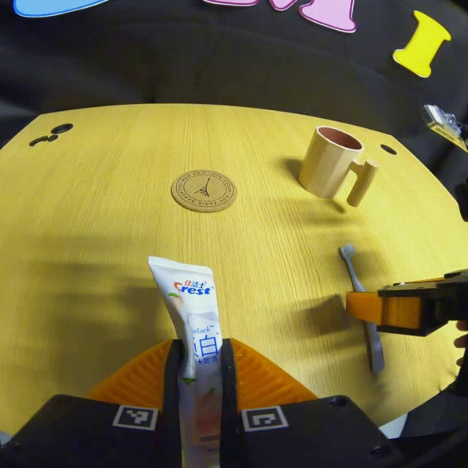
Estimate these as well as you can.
Can you estimate how wide the coaster at 204,191 actually is? Answer: 0.090 m
What distance separates the toothpaste at 195,337 from the camera? Answer: 0.121 m
